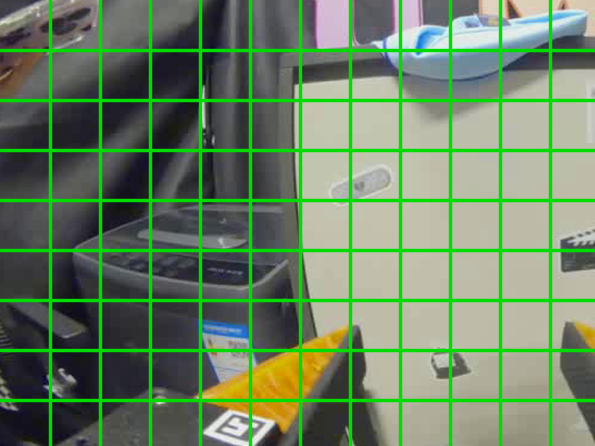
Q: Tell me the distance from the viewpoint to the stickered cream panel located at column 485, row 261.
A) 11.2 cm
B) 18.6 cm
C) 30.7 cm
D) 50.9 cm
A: C) 30.7 cm
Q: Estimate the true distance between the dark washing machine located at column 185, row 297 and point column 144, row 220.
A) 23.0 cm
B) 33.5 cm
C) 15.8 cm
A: B) 33.5 cm
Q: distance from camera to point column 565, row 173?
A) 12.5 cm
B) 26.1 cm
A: B) 26.1 cm
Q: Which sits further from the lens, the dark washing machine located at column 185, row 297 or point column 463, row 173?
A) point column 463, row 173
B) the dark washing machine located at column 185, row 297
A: B) the dark washing machine located at column 185, row 297
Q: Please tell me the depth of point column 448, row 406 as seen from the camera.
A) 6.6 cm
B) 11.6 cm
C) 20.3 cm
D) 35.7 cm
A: D) 35.7 cm
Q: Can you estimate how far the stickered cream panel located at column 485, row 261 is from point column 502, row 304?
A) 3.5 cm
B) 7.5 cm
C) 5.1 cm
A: C) 5.1 cm
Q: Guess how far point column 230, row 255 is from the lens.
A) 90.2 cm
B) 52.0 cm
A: B) 52.0 cm
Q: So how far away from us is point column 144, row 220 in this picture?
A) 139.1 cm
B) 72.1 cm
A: B) 72.1 cm
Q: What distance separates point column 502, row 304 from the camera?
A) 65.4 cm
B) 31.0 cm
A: B) 31.0 cm
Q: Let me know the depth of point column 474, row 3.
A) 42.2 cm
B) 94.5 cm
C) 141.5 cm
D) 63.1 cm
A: D) 63.1 cm
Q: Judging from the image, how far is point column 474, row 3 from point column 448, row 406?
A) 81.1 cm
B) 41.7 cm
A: A) 81.1 cm
